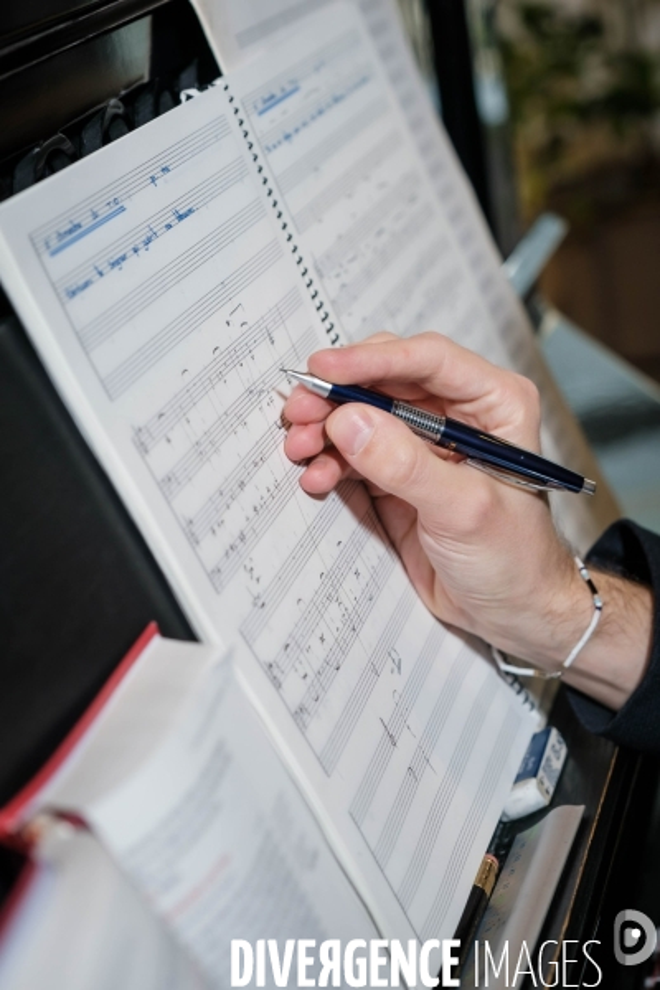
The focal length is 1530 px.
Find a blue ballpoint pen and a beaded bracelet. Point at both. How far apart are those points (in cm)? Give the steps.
Blue ballpoint pen: pixel (461, 441), depth ~ 58.8 cm
Beaded bracelet: pixel (575, 649), depth ~ 65.0 cm
Offset across the image ~ 10.2 cm
Depth offset = 65.0 - 58.8 = 6.2 cm
Distance = sqrt(offset across the image**2 + depth offset**2) = sqrt(10.2**2 + 6.2**2) = 11.9 cm
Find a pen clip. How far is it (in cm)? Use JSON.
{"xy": [512, 477], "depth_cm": 60.8}
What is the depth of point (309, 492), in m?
0.568
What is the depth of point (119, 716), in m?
0.473
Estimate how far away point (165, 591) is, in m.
0.505
